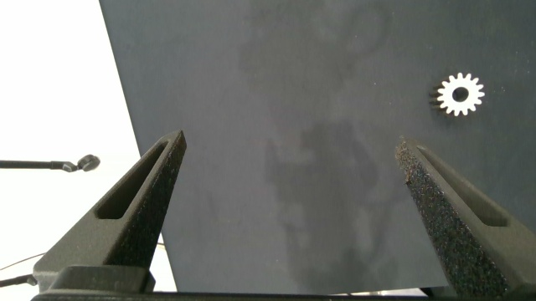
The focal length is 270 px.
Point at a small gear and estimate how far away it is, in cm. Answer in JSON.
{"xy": [455, 105], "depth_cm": 27.2}
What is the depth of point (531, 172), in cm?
28.7
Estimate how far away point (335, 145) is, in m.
0.328
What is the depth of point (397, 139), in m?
0.311
